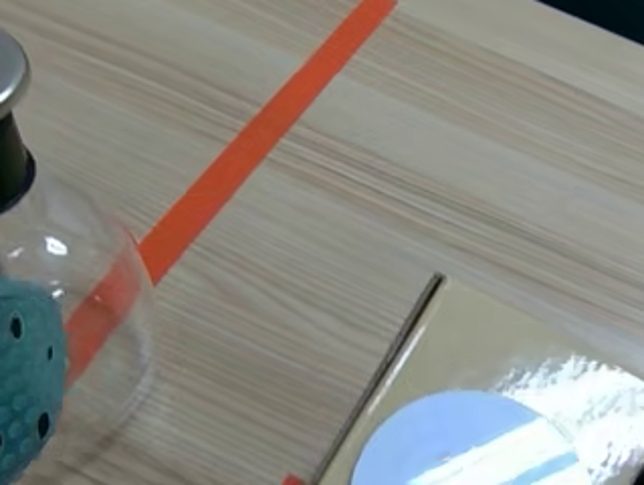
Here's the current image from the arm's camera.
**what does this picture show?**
a light wood-grain tabletop with a strip of bright tape across it, part of a clear glass container and a teal dotted object on the left, and a shiny tan box-like item with a blue circle at the lower right.

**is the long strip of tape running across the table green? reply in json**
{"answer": "no, the long strip of tape is orange-red, not green"}

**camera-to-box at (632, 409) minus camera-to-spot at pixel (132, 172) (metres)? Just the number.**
-0.190

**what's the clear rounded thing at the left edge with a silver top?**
it looks like a glass bottle or jar with a dark neck and a silver cap.

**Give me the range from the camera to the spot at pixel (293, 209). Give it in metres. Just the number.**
0.414

